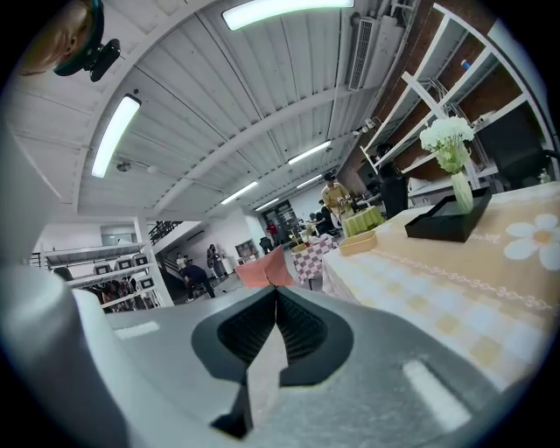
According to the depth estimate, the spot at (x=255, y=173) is 12.4 ft from the camera.
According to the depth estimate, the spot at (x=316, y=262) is 5.5 ft from the camera.
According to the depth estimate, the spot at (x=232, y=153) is 8.3 ft from the camera.
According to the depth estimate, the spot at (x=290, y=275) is 5.4 ft from the camera.
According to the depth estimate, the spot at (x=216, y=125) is 5.6 ft from the camera.
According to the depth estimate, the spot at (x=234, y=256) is 15.7 ft from the camera.
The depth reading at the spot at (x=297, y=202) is 16.6 ft.
